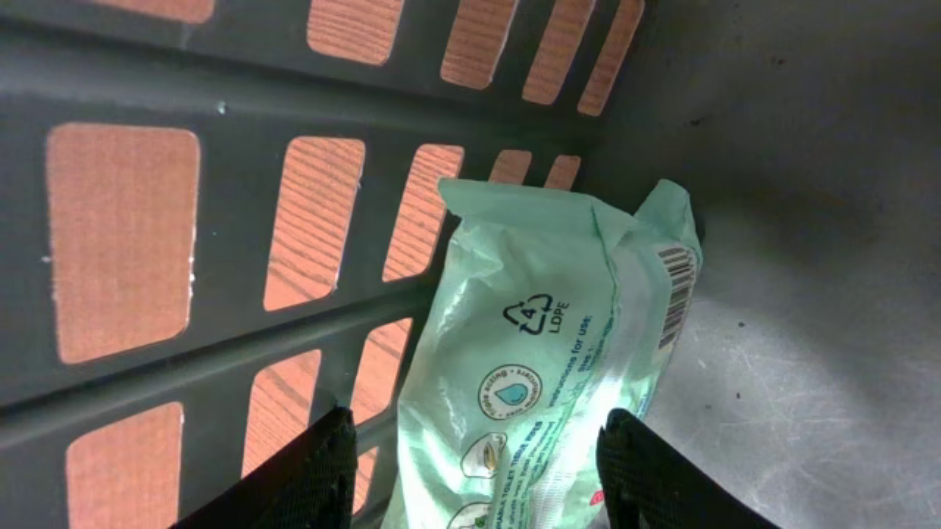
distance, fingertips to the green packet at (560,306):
1.3 in
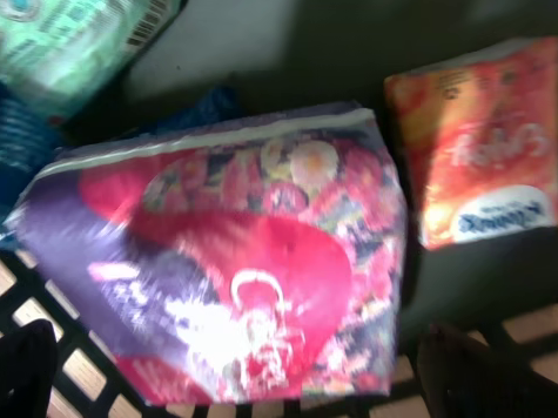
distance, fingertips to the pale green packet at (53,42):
4.5 in
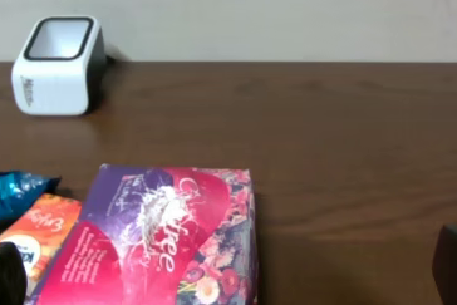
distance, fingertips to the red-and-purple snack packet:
5.5 in
